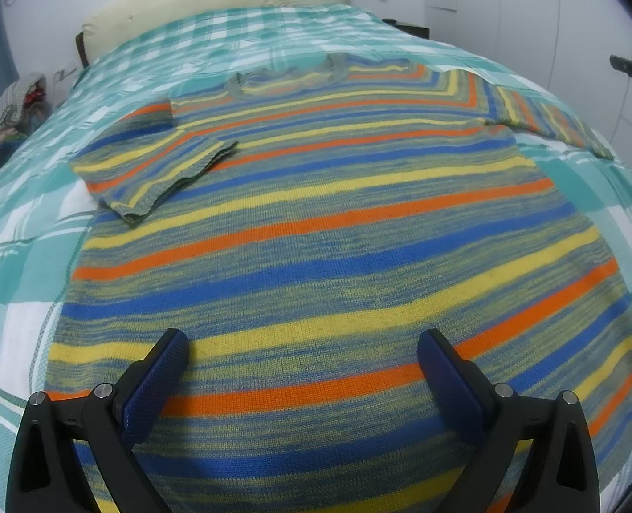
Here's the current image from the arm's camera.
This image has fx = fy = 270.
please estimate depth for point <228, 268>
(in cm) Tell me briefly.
Seen from the camera, point <228, 268> lies at a depth of 11.7 cm.
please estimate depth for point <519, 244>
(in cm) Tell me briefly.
Seen from the camera, point <519, 244> lies at a depth of 11.5 cm.
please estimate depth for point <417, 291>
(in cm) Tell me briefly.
Seen from the camera, point <417, 291> lies at a depth of 10.5 cm.
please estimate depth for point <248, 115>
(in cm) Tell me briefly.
Seen from the camera, point <248, 115> lies at a depth of 22.6 cm.
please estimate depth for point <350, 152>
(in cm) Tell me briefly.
Seen from the camera, point <350, 152> lies at a depth of 17.1 cm.
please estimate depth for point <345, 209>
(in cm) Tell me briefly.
Seen from the camera, point <345, 209> lies at a depth of 13.7 cm.
